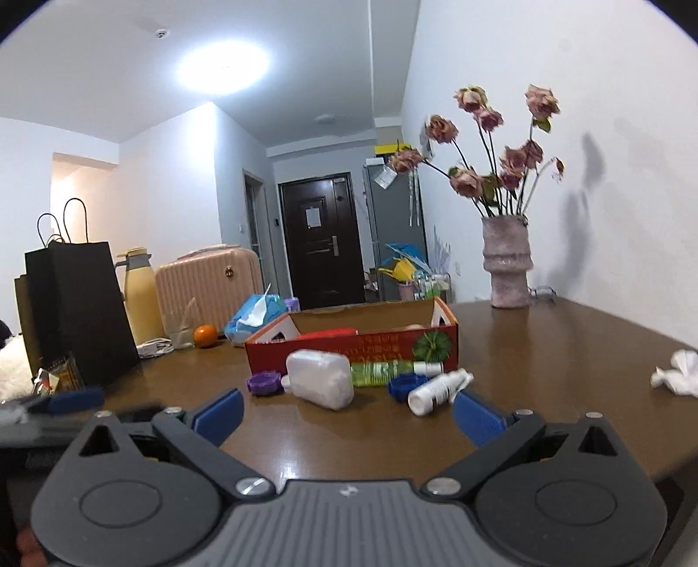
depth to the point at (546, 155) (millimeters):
738
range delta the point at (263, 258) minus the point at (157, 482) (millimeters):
4235
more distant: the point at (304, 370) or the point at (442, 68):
point at (442, 68)
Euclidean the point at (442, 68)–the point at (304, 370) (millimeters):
1953
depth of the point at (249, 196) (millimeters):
3959
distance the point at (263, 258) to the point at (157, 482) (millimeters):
4459
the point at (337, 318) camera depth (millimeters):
698
